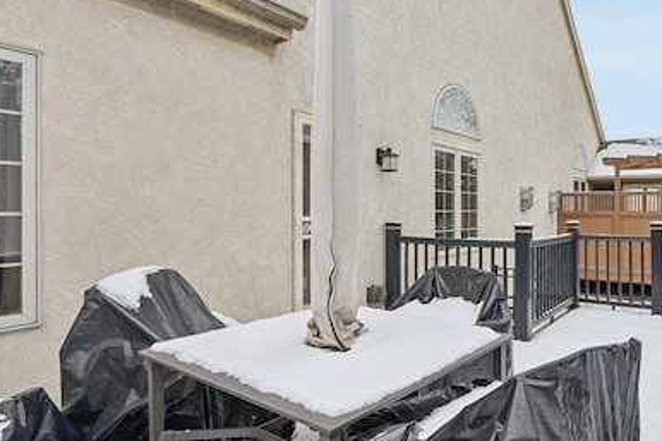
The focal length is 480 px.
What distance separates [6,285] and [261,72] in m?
2.60

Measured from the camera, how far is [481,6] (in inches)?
340

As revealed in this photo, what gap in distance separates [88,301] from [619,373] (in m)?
2.36

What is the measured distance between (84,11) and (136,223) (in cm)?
149

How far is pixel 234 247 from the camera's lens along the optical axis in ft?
14.6

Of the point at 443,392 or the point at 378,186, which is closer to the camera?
the point at 443,392

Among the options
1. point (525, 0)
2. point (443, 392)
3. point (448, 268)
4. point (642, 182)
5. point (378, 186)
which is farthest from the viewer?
point (642, 182)

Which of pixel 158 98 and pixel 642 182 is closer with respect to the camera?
pixel 158 98

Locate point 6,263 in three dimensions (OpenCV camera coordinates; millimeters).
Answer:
(-1932, 262, 3341)

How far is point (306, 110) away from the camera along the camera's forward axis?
16.7 feet

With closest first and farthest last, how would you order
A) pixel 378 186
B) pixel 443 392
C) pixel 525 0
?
pixel 443 392, pixel 378 186, pixel 525 0

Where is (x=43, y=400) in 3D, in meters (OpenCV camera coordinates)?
(-1.14, 0.74, 2.20)

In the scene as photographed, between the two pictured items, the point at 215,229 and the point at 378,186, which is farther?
the point at 378,186

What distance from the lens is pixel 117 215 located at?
374 centimetres

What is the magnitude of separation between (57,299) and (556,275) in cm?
515

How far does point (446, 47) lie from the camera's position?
7644mm

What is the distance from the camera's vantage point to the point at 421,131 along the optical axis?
6.99m

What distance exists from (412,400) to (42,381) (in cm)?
265

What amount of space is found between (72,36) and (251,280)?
2.28 metres

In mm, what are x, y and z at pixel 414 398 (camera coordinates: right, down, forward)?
(373, 773, 2035)

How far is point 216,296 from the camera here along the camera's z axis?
436 centimetres

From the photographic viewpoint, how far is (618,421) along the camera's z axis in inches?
59.1

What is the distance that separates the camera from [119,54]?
3.76 m
